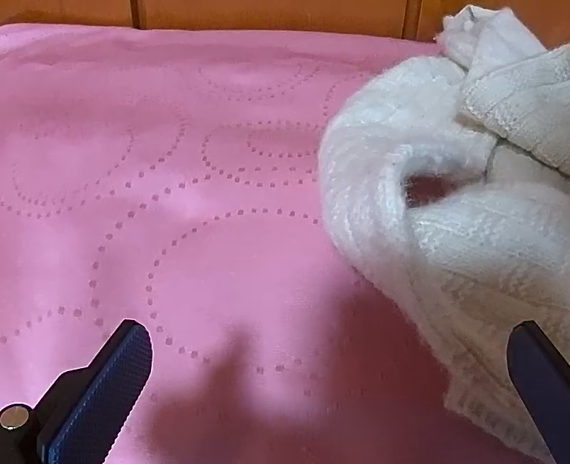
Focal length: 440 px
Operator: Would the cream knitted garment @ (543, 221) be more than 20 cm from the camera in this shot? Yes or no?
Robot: no
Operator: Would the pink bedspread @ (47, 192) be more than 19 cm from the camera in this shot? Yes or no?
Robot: yes
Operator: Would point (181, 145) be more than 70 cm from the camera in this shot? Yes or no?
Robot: no
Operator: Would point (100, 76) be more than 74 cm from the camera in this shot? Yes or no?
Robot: no
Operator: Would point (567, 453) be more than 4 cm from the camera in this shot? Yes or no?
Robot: yes
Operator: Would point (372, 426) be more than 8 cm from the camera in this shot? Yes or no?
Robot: yes
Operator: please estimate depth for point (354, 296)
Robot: 21.0 cm
